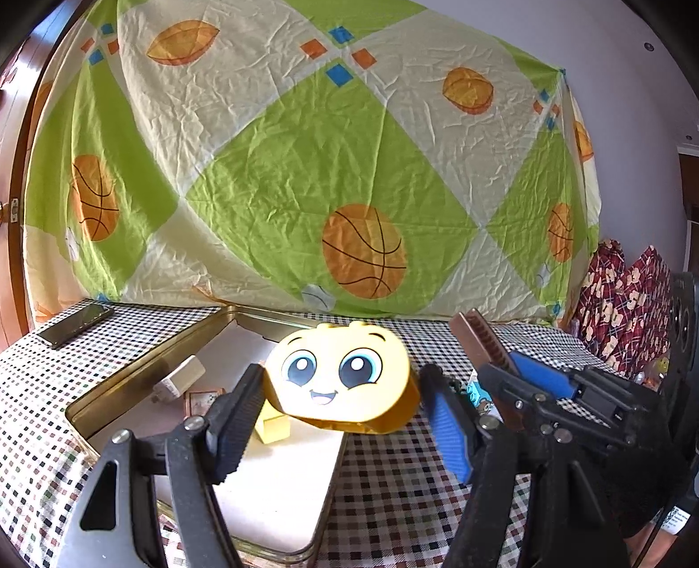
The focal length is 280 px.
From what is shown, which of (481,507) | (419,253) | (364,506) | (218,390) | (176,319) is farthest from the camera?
(419,253)

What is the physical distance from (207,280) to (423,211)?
15.63 inches

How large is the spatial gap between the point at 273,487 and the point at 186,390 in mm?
122

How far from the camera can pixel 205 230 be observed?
40.1cm

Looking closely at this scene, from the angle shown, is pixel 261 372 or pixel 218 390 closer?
pixel 261 372

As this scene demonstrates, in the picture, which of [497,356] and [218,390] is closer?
[497,356]

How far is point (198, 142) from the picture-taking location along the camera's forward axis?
0.339m

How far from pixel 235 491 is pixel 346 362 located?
140mm

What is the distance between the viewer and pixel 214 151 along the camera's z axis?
0.351 metres

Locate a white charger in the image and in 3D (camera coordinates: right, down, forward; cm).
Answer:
(180, 377), at (-15.4, 8.4, 20.4)

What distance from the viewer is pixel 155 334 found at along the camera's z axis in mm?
325

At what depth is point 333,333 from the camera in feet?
0.366

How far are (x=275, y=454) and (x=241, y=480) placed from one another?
0.038m

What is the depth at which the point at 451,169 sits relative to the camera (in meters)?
0.452

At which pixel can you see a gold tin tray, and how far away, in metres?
(140, 377), 0.190 metres

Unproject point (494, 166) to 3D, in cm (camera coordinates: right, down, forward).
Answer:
(30.0, -24.8, 47.2)

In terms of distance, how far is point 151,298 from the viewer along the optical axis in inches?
15.39

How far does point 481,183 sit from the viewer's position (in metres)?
0.473

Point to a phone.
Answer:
[76,326]

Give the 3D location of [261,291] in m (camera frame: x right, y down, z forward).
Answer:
(-0.155, 0.013, 0.464)
